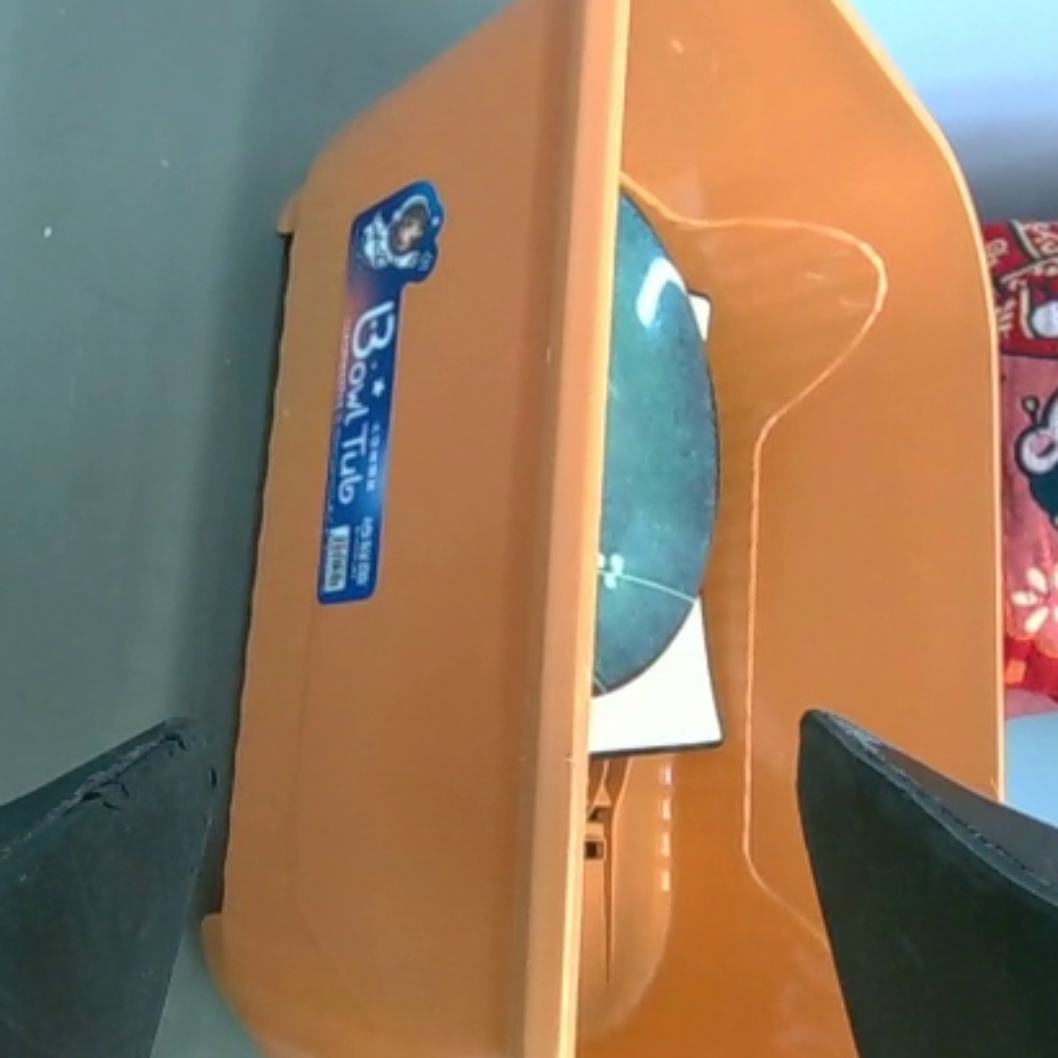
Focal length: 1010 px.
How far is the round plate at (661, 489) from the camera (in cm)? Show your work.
Real size: about 17.3 cm
Edges: (649, 667), (673, 265)
Apparent size = sqrt((673 - 649)^2 + (667 - 265)^2) = 403 px
Depth = focal length * real size / apparent size = 1010 * 17.3 / 403 = 43.4 cm
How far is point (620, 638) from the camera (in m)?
0.403
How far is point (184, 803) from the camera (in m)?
0.137
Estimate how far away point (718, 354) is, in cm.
48.9
